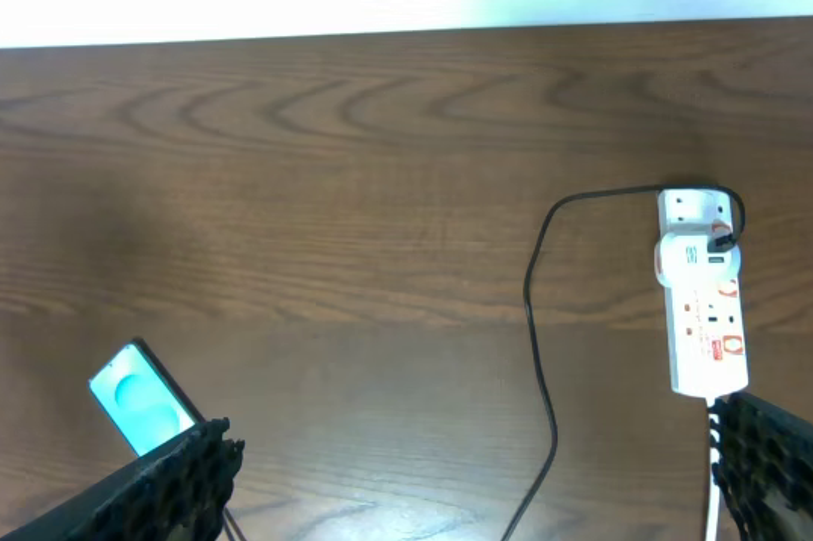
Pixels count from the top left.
Horizontal move in the image needed to bring the small rectangular smartphone to the white adapter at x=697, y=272: right.
Vertical direction in the photo, the white adapter to the small rectangular smartphone: down.
